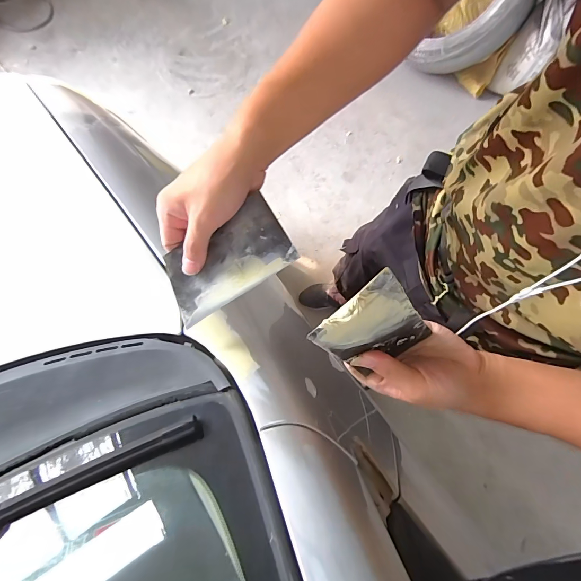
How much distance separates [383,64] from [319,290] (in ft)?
3.366

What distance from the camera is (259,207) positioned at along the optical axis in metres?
0.323

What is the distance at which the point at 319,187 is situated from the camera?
146.3 centimetres

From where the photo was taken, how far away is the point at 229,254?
13.10 inches

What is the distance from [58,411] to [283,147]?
358 millimetres

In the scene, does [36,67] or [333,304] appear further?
[36,67]

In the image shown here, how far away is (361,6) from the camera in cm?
28.8

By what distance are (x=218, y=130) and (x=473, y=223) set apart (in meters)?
1.570

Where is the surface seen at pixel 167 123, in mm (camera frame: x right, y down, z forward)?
(-584, -792, 1626)

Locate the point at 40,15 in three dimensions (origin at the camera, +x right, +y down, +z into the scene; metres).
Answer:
(-1.315, -1.446, 1.807)

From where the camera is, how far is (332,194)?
4.827 feet

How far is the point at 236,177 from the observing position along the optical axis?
29.8 cm

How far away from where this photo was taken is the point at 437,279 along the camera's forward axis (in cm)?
47.8

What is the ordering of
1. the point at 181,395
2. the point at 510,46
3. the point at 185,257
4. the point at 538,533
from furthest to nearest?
the point at 510,46, the point at 538,533, the point at 181,395, the point at 185,257

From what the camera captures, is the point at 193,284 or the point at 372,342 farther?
the point at 193,284

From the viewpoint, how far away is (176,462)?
31.8 cm

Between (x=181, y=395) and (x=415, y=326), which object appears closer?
(x=415, y=326)

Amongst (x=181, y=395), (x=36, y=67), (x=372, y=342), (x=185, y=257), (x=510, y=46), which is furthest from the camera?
(x=36, y=67)

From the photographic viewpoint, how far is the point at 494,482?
3.752 ft

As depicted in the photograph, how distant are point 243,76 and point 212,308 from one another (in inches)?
67.23

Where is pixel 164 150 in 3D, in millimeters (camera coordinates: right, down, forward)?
(-588, -655, 1603)

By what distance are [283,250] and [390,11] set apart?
0.226 m

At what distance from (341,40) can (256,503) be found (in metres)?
0.395
